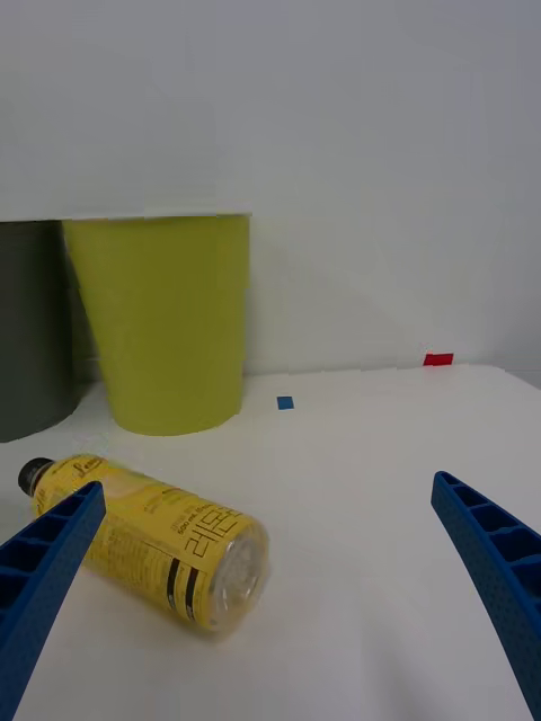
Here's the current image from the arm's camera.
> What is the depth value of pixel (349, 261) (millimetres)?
605 millimeters
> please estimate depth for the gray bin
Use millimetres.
452 millimeters
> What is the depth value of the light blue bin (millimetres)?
I can't find the light blue bin in this picture.
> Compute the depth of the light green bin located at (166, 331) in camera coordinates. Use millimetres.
436 millimeters
